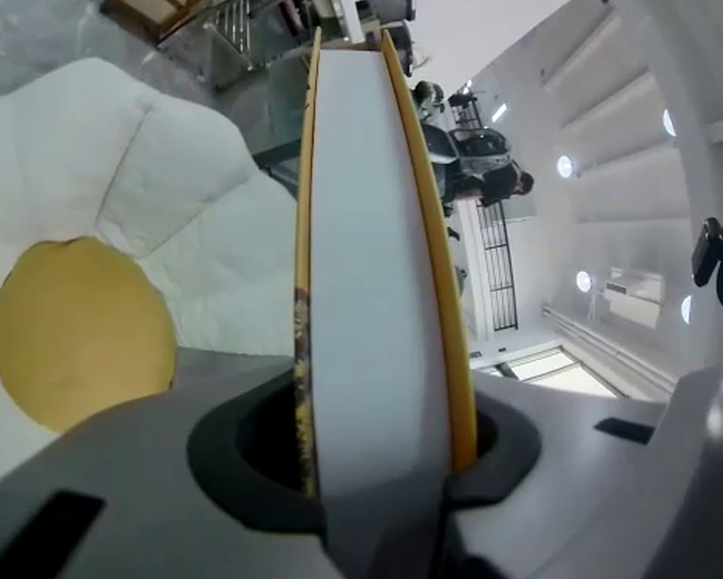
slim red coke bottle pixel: slim red coke bottle not visible
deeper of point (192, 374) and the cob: no cob in this image
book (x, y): (371, 253)
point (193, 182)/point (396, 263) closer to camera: point (396, 263)
